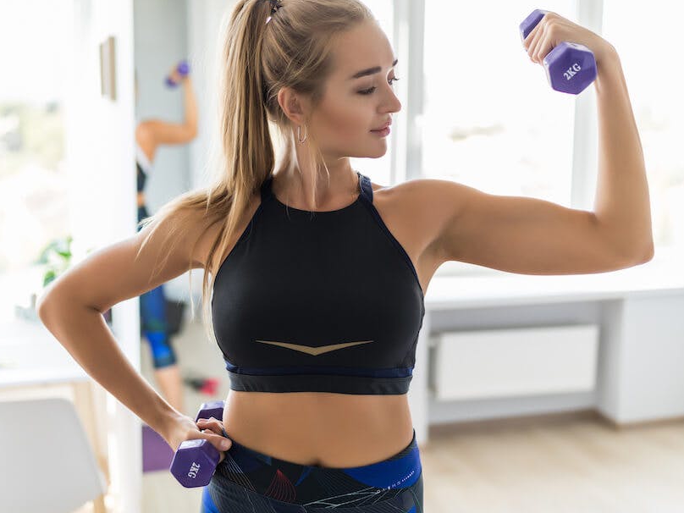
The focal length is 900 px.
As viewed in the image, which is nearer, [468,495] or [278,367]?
[278,367]

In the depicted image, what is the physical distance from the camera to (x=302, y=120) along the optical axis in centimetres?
122

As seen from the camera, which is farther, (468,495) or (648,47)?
(648,47)

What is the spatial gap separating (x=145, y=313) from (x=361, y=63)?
1.30 meters

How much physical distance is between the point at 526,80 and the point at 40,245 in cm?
219

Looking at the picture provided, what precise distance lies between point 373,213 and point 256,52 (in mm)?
271

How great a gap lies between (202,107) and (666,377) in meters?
2.68

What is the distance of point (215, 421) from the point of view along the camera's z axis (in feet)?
4.22

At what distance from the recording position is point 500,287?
12.5ft

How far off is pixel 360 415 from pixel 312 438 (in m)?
0.07

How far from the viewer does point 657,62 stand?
4.18m

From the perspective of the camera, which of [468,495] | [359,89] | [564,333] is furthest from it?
[564,333]

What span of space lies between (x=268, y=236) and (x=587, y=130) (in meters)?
3.15

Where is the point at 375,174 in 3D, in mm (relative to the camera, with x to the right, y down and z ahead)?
(142, -349, 3819)

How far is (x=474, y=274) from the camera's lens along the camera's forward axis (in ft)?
13.4

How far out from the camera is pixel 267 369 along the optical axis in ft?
3.91

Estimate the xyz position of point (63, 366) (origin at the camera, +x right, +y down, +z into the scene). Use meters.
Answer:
(-0.74, 0.29, 2.39)

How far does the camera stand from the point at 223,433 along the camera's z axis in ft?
4.25

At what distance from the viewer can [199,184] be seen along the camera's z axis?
2.23m

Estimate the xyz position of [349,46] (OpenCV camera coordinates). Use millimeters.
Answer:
(9, -276, 1169)

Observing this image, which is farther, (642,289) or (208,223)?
(642,289)

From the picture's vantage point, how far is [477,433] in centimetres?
393

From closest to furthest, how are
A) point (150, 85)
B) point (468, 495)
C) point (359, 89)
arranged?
1. point (359, 89)
2. point (150, 85)
3. point (468, 495)
